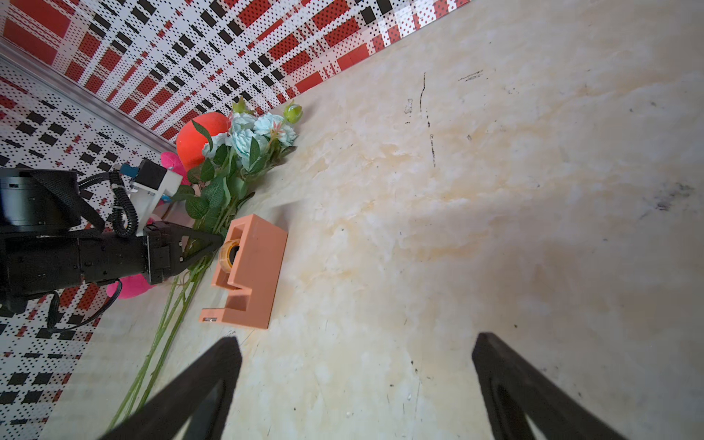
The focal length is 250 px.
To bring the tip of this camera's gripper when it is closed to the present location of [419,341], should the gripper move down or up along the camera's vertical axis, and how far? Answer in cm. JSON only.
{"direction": "down", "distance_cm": 4.0}

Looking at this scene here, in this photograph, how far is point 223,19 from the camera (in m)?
0.44

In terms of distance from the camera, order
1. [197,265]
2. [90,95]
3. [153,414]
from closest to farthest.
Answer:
[153,414] < [197,265] < [90,95]

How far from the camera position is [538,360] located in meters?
0.15

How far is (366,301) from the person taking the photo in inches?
9.07

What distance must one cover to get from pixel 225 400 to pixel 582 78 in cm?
32.0

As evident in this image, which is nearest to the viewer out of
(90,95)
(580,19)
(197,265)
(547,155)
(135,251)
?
(547,155)

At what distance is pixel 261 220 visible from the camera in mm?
302

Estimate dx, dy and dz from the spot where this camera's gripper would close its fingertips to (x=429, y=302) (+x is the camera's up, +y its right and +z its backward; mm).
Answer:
(-15, 61, -105)

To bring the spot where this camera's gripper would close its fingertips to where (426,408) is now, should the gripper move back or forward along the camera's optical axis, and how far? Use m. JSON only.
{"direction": "forward", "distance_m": 0.076}

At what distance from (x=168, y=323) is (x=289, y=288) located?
272mm

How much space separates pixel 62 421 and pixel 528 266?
2.633 feet

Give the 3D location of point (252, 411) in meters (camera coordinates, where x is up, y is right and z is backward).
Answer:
(-0.182, -0.102, -0.246)

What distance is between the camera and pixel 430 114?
286mm

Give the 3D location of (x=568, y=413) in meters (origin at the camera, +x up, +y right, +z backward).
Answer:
(-0.045, 0.052, -0.060)

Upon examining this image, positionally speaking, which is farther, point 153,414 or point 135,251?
point 135,251

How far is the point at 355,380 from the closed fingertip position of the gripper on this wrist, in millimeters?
134

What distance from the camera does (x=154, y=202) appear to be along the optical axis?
0.33 metres

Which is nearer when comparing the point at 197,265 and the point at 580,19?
the point at 580,19

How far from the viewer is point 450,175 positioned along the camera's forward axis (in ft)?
0.78

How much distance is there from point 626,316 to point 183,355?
465 millimetres

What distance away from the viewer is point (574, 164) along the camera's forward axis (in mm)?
186

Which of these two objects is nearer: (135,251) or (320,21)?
(135,251)

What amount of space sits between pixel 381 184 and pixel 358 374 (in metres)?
0.18

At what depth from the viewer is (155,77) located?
567mm

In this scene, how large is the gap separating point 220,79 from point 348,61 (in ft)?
0.98

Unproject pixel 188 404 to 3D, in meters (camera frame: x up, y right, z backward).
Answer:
(-0.051, -0.049, -0.072)
